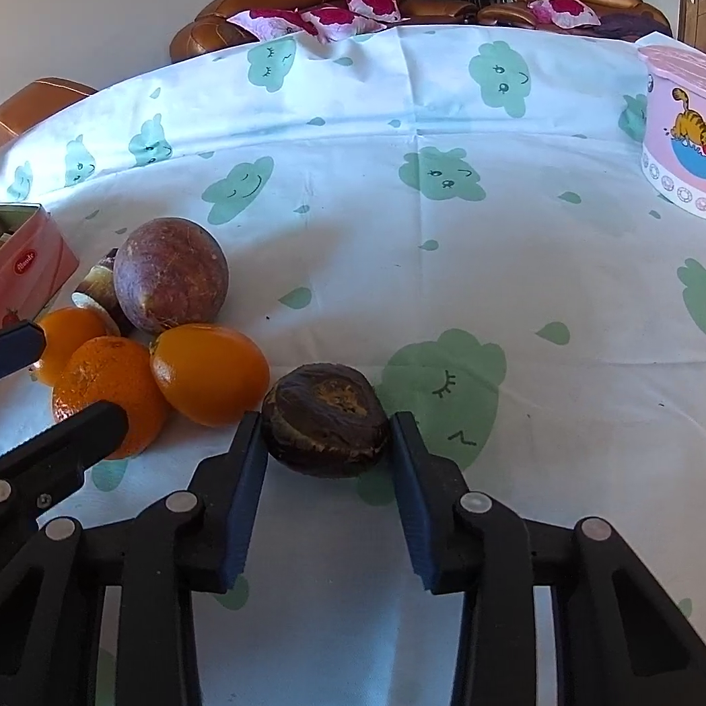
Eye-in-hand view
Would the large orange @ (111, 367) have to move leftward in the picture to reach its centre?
no
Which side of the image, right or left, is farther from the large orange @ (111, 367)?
right
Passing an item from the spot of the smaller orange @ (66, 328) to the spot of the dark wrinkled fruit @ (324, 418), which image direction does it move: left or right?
right
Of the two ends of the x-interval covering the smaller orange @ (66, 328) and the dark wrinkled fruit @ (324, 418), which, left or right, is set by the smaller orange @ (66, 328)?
left
